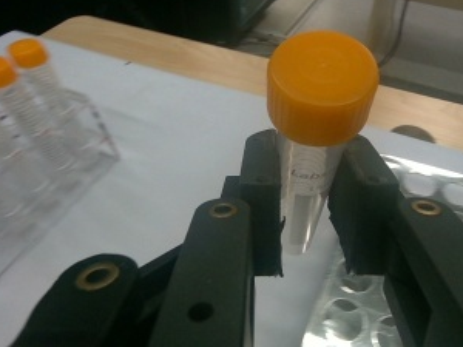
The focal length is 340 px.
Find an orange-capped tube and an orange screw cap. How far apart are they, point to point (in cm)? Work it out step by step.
Orange-capped tube: at (323, 70), depth ≈ 6.0 cm
Orange screw cap: at (27, 50), depth ≈ 21.7 cm
Gap in the image plane ≈ 18.2 cm
Depth gap = 21.7 - 6.0 = 15.7 cm
Straight-line distance = √(gap in the image plane² + depth gap²) = √(18.2² + 15.7²) = 24.0 cm
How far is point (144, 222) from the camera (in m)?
0.271
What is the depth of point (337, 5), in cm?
206.2
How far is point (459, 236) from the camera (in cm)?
6.4
